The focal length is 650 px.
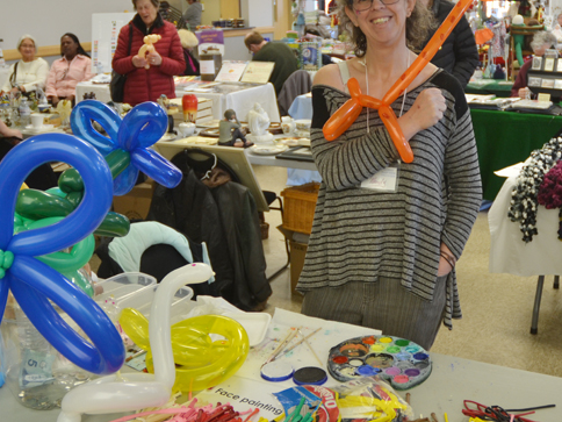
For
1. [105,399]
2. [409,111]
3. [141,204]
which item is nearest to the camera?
[105,399]

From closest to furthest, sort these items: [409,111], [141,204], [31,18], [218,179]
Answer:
[409,111] < [218,179] < [141,204] < [31,18]

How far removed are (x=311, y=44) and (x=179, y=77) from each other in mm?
2146

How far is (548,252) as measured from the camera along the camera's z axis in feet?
9.60

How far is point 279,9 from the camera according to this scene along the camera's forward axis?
45.1 feet

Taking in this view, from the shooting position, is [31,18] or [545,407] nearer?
[545,407]

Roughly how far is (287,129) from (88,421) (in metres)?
2.99

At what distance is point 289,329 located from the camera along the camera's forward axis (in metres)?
1.45

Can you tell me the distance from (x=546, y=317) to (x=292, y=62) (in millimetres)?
4036

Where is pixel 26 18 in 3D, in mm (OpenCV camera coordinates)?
(-3232, -2470, 8661)

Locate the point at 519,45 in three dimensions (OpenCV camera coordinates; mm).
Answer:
(2207, -1528, 5804)

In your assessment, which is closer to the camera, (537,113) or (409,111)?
(409,111)

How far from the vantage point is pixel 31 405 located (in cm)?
125

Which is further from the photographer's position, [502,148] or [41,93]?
[41,93]

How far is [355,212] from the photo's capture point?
1.44m

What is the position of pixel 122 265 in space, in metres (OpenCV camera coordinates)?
(-0.52, 0.18, 2.24)

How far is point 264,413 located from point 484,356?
73.5 inches

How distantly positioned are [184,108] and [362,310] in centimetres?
296

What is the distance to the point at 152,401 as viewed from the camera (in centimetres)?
111

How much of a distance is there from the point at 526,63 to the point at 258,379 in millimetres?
4227

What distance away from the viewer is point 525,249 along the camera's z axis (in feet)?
9.80

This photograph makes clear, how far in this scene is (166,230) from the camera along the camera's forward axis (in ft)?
7.54

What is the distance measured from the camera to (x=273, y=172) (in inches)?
233
